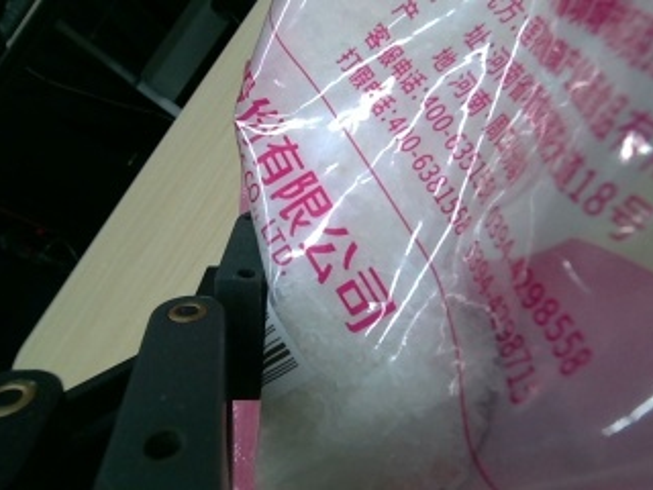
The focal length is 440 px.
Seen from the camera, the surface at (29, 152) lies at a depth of 51.7 inches.
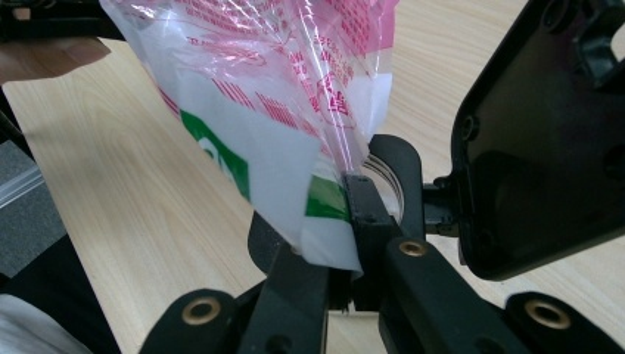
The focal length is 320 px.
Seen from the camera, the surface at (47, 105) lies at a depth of 13.2 inches.
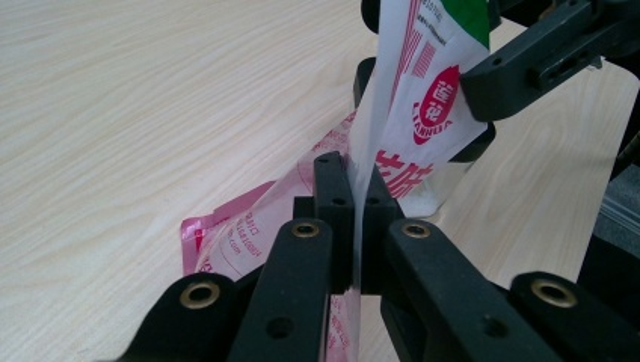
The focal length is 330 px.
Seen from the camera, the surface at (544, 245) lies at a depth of 9.3 inches.
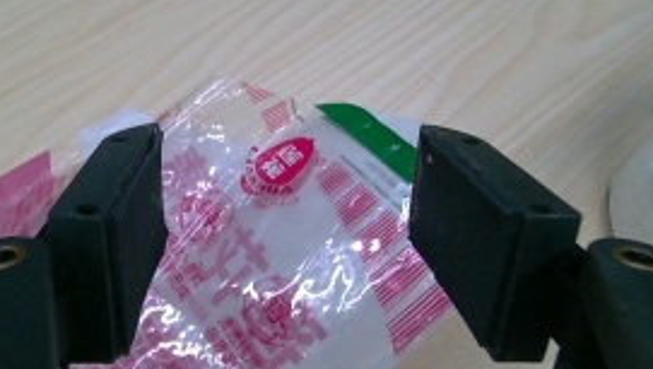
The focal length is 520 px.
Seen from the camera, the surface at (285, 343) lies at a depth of 6.0 inches.
